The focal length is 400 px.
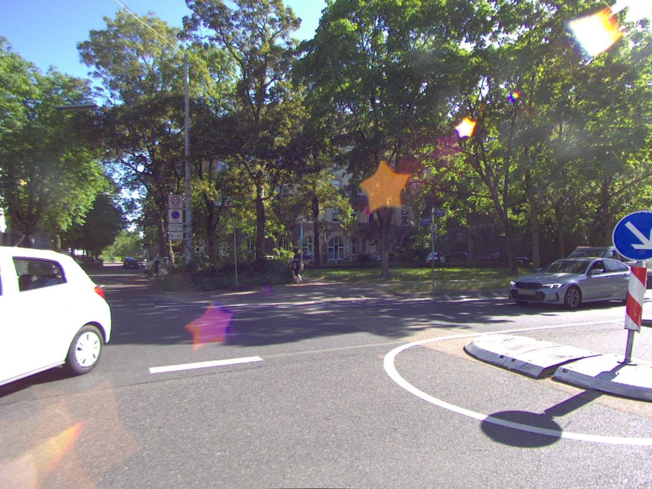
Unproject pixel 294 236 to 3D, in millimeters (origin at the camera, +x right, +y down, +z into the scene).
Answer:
(-4115, -1039, 51621)

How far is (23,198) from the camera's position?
31.6 metres

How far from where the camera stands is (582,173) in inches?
944

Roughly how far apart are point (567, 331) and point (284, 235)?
51.3 m

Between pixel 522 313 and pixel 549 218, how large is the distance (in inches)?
1181

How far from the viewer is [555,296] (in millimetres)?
11681

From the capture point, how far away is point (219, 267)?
20.4 metres

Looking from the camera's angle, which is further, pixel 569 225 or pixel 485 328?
pixel 569 225

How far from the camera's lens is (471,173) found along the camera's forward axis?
32.9 m

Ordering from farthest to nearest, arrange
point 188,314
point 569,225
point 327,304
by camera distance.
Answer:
point 569,225 → point 327,304 → point 188,314

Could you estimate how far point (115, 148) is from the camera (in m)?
22.4

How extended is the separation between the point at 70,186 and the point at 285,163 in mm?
23118

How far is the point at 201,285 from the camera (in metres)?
16.7

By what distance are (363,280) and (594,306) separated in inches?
392

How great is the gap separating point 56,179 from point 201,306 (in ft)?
85.8

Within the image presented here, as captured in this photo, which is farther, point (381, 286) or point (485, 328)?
point (381, 286)

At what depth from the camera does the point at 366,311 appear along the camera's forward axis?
9.78 m

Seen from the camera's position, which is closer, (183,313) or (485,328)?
(485,328)

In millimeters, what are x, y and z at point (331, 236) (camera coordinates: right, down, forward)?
(727, -1078, 56529)

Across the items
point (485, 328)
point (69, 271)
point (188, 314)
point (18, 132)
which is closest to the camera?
point (69, 271)

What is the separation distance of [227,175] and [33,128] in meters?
9.39

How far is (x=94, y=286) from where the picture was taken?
493cm

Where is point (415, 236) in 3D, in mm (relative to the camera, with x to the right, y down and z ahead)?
(11644, -964, 52704)
